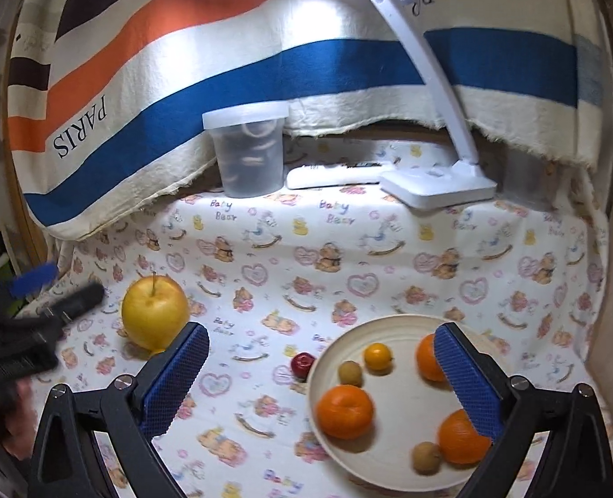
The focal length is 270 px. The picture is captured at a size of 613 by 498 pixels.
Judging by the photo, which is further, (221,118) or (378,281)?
(378,281)

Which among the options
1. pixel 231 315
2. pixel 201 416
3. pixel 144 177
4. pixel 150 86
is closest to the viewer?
pixel 201 416

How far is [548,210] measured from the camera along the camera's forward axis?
22.7 cm

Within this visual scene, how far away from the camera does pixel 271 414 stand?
0.700 feet

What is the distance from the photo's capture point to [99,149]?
275 mm

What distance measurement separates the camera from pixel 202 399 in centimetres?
22.6

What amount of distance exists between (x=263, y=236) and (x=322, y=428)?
0.207 m

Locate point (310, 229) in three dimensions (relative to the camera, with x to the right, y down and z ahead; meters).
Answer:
(0.004, -0.021, 0.289)

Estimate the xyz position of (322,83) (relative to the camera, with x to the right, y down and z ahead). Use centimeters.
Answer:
(1.5, -17.8, 25.5)

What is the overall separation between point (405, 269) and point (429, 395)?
0.136 m

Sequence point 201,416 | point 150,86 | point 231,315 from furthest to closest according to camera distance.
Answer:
1. point 231,315
2. point 150,86
3. point 201,416

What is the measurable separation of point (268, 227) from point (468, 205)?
219 mm

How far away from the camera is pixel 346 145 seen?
1.176 ft

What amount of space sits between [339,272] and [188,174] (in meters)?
0.221

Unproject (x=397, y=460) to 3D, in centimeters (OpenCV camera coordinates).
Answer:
(6.8, 16.7, 15.8)

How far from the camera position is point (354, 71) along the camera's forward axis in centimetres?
25.5

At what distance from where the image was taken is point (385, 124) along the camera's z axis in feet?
1.116

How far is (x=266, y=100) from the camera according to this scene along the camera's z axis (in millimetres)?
312

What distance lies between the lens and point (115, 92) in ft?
0.788

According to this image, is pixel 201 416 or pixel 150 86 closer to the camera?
pixel 201 416

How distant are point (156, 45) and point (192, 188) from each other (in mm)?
205

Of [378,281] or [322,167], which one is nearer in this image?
[378,281]

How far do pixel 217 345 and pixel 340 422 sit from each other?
0.180 meters
